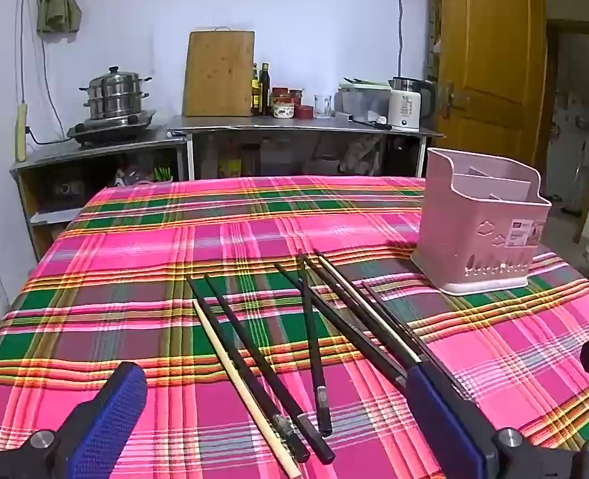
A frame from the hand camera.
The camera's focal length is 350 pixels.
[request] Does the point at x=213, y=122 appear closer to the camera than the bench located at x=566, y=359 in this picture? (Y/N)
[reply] N
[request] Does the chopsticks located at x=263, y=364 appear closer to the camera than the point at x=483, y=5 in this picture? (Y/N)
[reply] Y
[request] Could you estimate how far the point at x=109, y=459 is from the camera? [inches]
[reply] 2.8
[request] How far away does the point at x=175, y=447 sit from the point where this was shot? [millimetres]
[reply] 184
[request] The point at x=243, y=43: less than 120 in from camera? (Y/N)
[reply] Y
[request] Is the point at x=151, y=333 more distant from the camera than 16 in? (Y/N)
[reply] N
